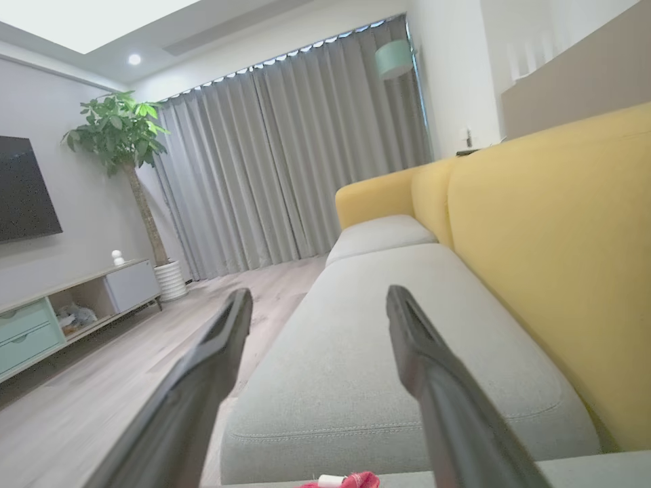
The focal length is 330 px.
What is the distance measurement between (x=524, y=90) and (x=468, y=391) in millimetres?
1509

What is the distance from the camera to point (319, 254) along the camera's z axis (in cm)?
371.3

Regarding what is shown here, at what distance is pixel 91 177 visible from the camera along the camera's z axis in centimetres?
293.0

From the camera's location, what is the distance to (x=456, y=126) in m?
2.272

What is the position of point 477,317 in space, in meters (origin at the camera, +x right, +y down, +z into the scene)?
(0.299, 0.145, 0.655)

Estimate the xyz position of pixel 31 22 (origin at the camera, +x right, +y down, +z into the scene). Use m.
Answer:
(-2.114, -1.606, 2.340)

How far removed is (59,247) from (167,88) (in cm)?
209.6

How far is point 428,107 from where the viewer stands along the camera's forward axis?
3.032 m

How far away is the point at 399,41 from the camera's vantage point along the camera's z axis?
109.29 inches

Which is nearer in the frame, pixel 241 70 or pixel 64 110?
pixel 64 110

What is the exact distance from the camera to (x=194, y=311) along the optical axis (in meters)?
2.628

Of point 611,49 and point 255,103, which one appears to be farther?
point 255,103

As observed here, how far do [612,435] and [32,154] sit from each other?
329.4 centimetres

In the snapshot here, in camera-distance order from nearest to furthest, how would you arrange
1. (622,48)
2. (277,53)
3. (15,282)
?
(622,48), (15,282), (277,53)

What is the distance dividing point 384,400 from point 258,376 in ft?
0.895

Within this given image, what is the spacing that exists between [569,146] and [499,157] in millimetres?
337

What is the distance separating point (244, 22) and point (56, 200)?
7.495 feet

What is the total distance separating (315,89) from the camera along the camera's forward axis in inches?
136.16

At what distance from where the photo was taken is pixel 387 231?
6.237 ft

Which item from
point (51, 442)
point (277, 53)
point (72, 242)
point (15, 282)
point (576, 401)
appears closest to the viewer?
point (576, 401)

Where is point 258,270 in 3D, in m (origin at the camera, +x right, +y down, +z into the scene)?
(-0.762, 0.304, 3.724)

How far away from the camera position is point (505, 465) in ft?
0.174
